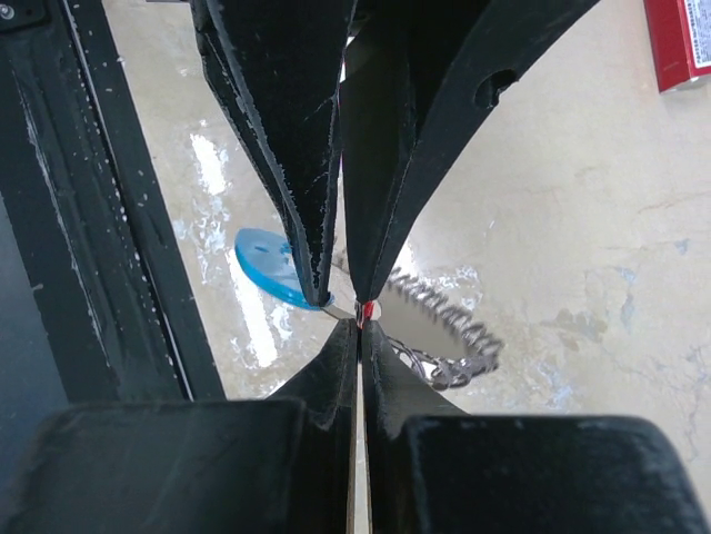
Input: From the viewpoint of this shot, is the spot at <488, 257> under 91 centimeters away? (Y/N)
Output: Y
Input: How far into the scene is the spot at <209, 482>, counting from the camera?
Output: About 3.0 centimeters from the camera.
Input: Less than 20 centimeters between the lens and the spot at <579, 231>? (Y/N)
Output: N
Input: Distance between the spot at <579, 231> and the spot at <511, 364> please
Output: Estimated: 16.1 centimeters.
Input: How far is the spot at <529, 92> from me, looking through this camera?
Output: Roughly 46.5 centimeters.
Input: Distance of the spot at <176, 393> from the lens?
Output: I'd say 45.7 centimeters.
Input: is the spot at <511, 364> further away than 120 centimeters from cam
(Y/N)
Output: N
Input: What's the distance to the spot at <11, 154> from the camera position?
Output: About 43.8 centimeters.
